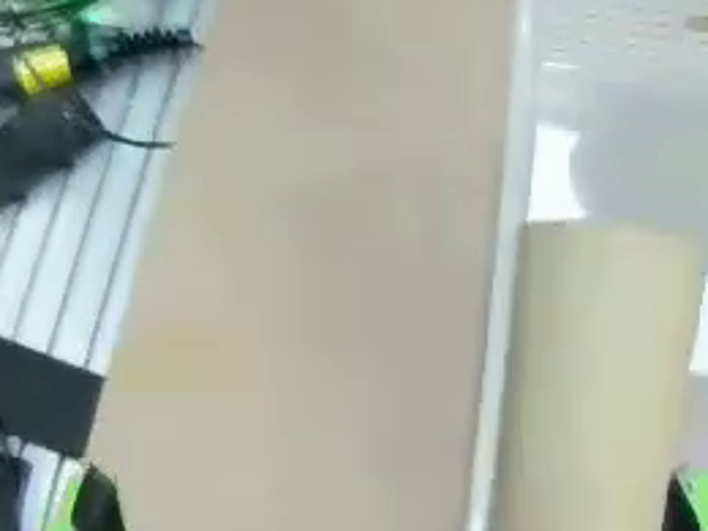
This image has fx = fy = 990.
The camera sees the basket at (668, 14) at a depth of 43.4 centimetres.
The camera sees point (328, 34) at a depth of 57.8 centimetres.
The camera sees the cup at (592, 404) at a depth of 38.9 centimetres.
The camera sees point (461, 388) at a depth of 48.7 centimetres.
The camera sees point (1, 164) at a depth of 71.4 centimetres.
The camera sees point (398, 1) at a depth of 58.5 centimetres.
